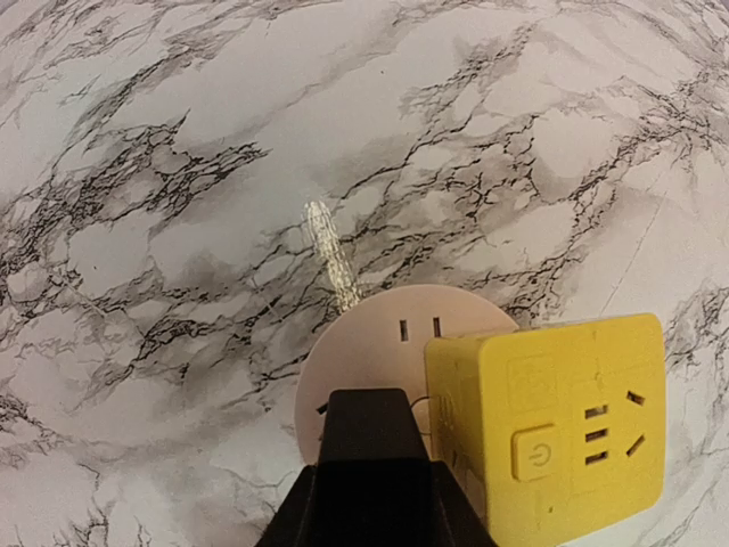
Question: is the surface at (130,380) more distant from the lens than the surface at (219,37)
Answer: No

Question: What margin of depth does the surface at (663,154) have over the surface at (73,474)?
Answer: Around 1.8 inches deeper.

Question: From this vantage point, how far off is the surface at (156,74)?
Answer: 7.4 inches, roughly.

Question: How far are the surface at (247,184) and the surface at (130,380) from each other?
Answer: That's roughly 4.5 inches.

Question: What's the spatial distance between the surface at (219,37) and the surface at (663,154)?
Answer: About 11.7 inches apart.

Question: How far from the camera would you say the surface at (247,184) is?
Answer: Looks like 7.0 inches.

